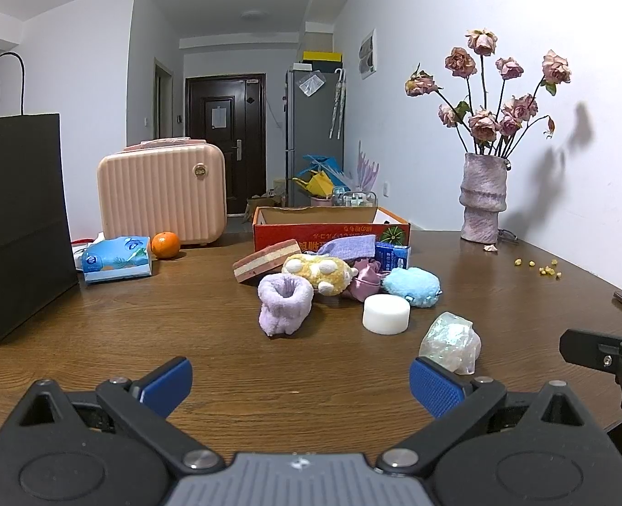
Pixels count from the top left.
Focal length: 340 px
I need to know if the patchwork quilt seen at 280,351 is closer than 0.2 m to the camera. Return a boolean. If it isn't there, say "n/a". n/a
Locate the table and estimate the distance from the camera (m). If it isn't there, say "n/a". 76,336, 0.37 m
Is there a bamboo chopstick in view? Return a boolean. false
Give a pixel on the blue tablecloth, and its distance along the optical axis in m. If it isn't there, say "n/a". n/a
